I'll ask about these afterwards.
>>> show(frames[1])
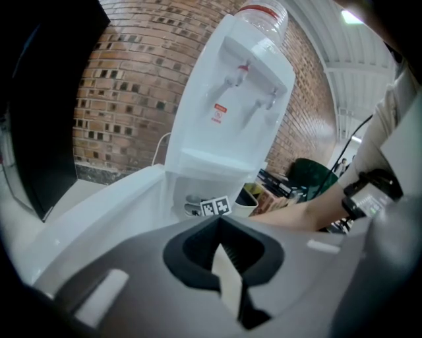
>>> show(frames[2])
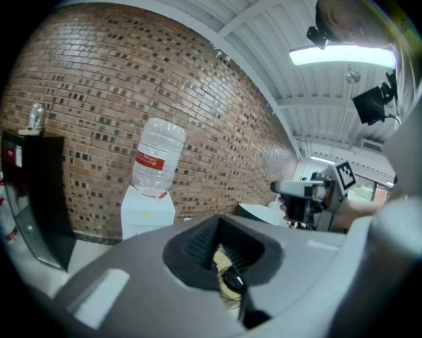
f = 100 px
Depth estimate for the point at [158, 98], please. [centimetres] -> 63.9
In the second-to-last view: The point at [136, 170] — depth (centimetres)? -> 53.5
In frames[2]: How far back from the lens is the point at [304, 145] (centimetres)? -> 267.6
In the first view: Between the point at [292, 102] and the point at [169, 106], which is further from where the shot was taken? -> point at [292, 102]
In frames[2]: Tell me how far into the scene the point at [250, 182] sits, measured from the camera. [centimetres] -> 169.8
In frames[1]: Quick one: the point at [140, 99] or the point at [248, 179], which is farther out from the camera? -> point at [140, 99]
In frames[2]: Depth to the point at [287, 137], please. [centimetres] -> 232.5
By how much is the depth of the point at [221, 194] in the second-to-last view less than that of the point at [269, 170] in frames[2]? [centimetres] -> 164.6
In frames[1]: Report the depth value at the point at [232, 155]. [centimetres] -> 29.7
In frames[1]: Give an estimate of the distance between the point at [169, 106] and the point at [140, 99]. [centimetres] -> 16.2
